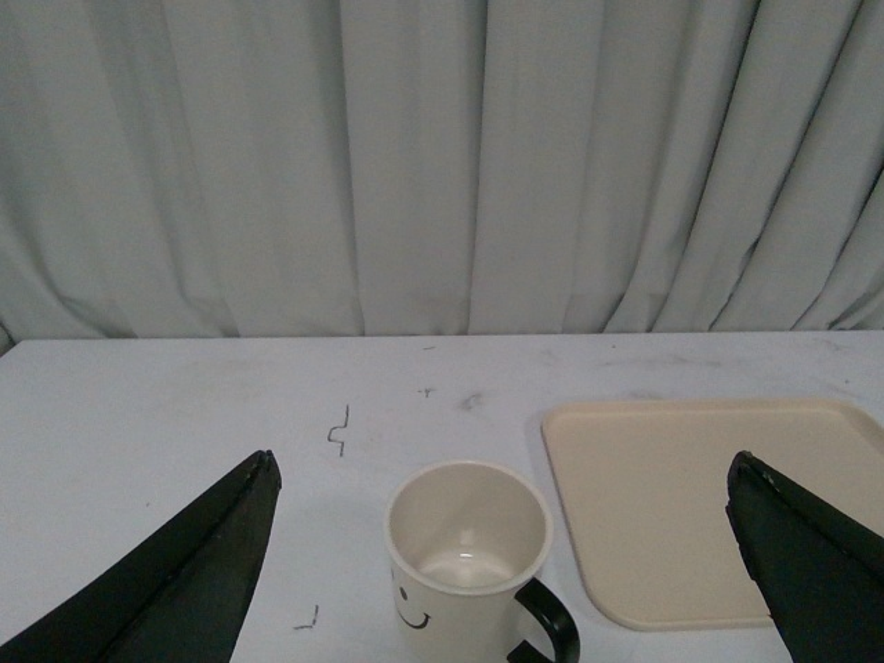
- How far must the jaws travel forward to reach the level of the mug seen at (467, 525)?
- Looks like 0.185 meters.
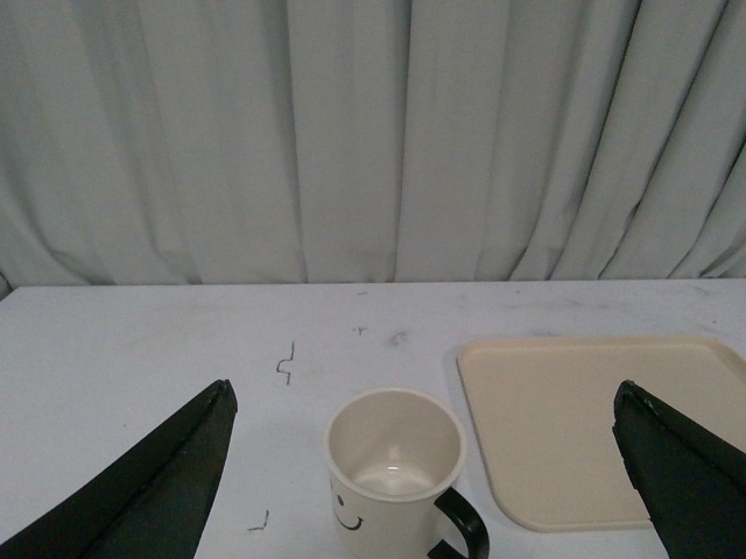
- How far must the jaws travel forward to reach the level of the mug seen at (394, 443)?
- Looks like 0.185 meters.
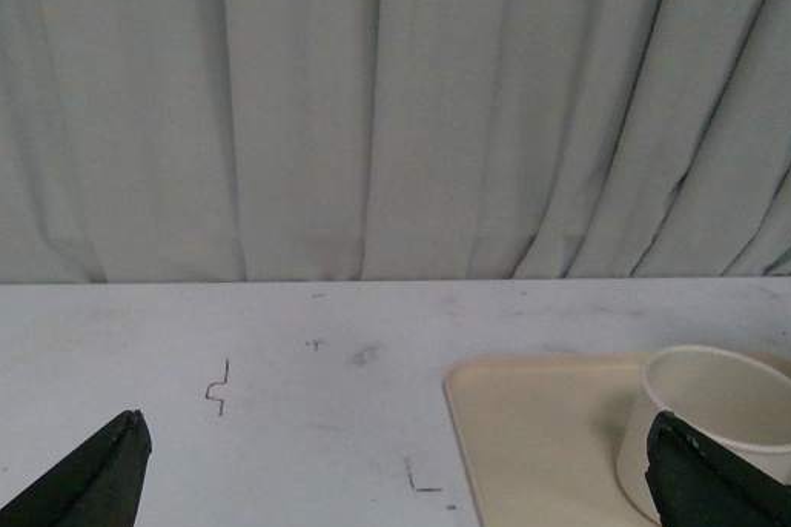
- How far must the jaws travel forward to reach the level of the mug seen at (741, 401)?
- Looks like 0.221 meters.
